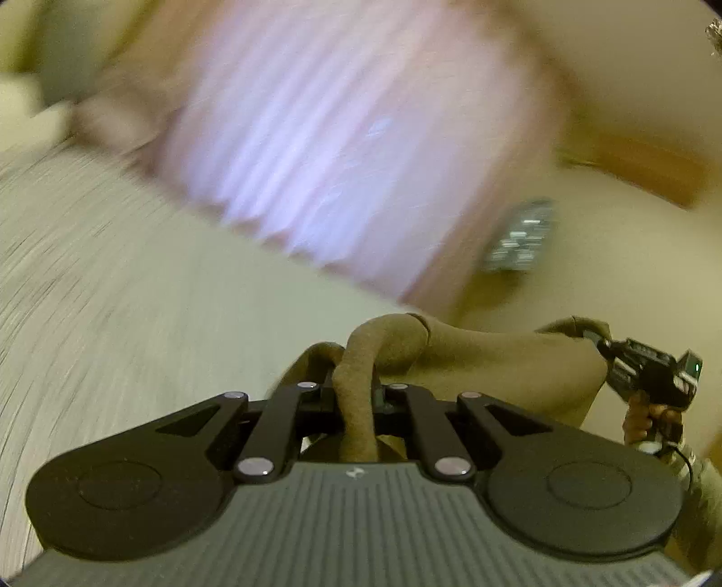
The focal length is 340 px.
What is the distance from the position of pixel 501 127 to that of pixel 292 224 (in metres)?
1.436

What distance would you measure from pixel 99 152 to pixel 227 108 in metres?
0.699

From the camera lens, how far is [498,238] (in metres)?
2.202

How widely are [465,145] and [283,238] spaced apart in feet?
4.019

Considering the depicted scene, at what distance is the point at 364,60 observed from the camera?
1.462 meters

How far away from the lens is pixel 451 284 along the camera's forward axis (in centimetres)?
235.8

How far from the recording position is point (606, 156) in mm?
1782

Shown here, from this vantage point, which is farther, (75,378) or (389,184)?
(389,184)

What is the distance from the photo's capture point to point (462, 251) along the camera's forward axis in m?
2.245

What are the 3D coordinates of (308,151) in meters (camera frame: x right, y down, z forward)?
(-0.252, -0.732, 1.661)

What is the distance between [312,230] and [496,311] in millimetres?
1455

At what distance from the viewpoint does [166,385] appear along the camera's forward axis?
1.475ft

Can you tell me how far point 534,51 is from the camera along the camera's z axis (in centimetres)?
156.3

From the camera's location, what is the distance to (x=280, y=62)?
1362mm

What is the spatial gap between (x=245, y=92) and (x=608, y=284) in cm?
234.7

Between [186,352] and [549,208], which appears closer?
[186,352]

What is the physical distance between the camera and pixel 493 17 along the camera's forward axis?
55.72 inches

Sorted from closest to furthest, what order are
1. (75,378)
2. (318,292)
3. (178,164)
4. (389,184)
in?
1. (75,378)
2. (318,292)
3. (178,164)
4. (389,184)

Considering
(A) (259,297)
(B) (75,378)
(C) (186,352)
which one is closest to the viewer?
(B) (75,378)

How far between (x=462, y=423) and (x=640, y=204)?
2462 mm

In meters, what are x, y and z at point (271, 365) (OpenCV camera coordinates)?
(-0.175, 0.149, 0.672)

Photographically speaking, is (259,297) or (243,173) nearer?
(259,297)

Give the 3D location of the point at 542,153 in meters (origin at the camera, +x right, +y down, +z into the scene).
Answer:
(1.314, -0.982, 2.009)
